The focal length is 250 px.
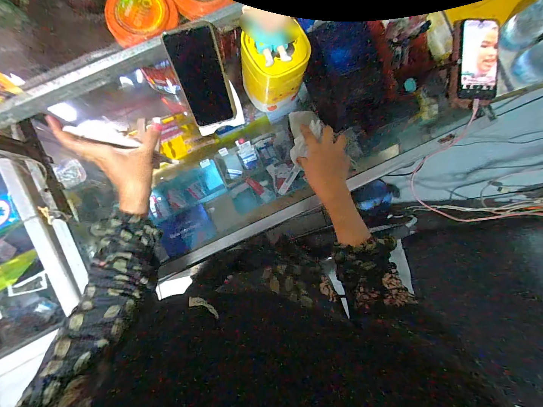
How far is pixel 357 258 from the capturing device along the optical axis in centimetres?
40.4

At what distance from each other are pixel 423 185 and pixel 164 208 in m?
0.98

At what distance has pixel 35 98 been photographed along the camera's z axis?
0.37 meters

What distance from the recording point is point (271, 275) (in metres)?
0.44

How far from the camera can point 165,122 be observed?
84.1 centimetres

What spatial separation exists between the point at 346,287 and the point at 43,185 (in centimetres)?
57.7

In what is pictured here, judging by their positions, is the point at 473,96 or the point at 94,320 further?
the point at 473,96

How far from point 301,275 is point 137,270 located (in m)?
0.25

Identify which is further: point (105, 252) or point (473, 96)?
point (473, 96)

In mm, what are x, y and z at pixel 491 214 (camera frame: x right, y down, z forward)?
(529, 26, 607)

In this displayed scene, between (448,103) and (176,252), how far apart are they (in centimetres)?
70.5

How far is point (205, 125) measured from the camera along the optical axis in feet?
1.63

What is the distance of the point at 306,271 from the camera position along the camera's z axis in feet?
1.40

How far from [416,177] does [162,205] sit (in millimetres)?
987

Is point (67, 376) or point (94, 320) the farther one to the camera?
point (94, 320)

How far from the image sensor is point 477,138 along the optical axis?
2.460 ft

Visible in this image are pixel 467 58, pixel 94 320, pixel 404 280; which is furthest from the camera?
pixel 404 280

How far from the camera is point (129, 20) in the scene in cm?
39.2

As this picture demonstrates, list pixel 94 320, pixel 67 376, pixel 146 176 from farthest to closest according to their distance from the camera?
pixel 146 176, pixel 94 320, pixel 67 376

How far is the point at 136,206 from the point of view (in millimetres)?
366

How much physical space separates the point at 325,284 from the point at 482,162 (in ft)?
2.26

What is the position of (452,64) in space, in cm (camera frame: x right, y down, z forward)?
(37.6, -29.1, 52.5)

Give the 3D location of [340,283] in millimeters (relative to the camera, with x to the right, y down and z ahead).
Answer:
(110, 129, 404)
